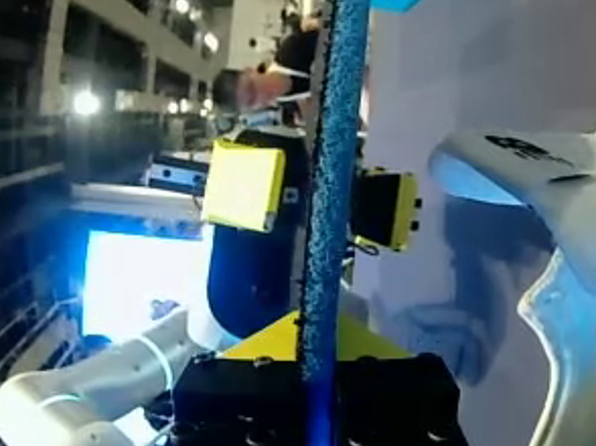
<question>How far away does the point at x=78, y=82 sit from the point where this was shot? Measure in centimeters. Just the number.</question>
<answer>635.9</answer>
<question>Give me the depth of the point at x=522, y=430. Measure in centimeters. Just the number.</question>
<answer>30.6</answer>
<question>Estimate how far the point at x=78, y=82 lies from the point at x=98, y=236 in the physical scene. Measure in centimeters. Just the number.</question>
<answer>579.1</answer>
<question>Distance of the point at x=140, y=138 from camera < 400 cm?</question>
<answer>No</answer>
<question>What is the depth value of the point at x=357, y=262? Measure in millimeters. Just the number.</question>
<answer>971</answer>
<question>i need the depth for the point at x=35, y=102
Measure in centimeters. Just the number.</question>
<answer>555.5</answer>
